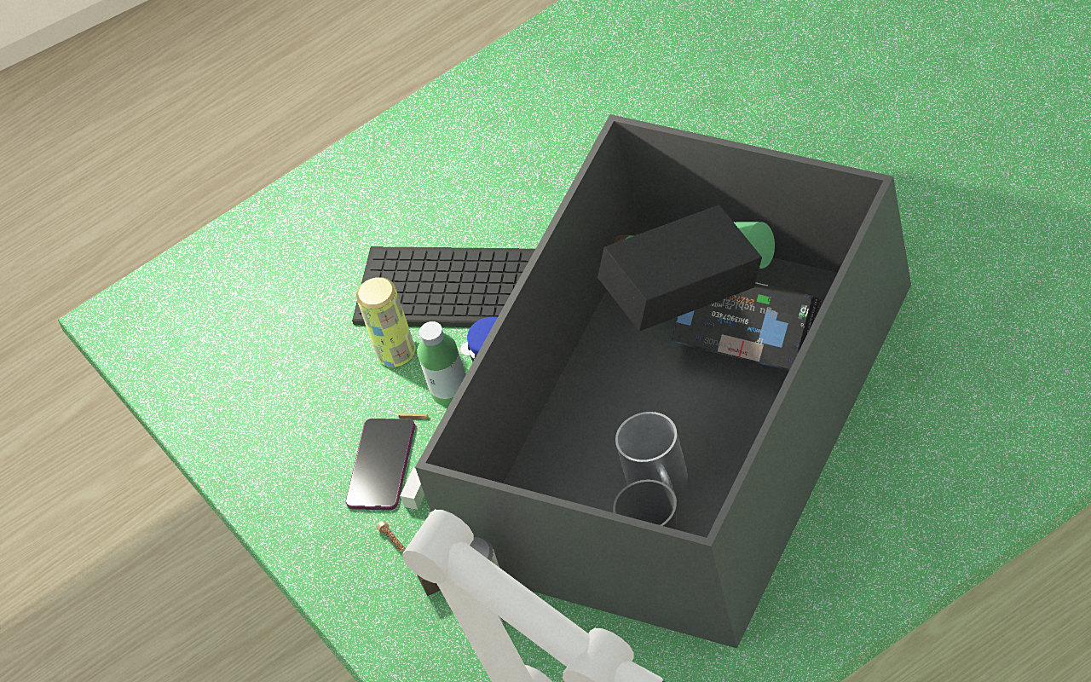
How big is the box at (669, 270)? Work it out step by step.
Actual span ≈ 18.9 cm
Edge pixels: (610, 293), (748, 241)
Span in pixels = sqrt((748 - 610)^2 + (293 - 241)^2) = 147 px
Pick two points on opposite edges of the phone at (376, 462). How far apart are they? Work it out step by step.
Actual span ≈ 6.9 cm
Edge pixels: (356, 458), (405, 469)
Span in pixels = sqrt((405 - 356)^2 + (469 - 458)^2) = 50 px
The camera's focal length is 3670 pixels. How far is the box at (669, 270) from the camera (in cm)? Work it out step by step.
Distance = focal length * actual span / span in pixels = 3670 * 18.9 / 147 = 471.9 cm
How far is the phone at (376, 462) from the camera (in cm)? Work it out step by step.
Distance = focal length * actual span / span in pixels = 3670 * 6.9 / 50 = 506.5 cm
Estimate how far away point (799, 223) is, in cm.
482.4
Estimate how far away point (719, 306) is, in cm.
479.1
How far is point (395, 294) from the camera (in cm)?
482.4
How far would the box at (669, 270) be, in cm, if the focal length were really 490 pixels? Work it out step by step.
Distance = focal length * actual span / span in pixels = 490 * 18.9 / 147 = 63.0 cm
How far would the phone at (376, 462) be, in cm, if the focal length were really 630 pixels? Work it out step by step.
Distance = focal length * actual span / span in pixels = 630 * 6.9 / 50 = 86.9 cm
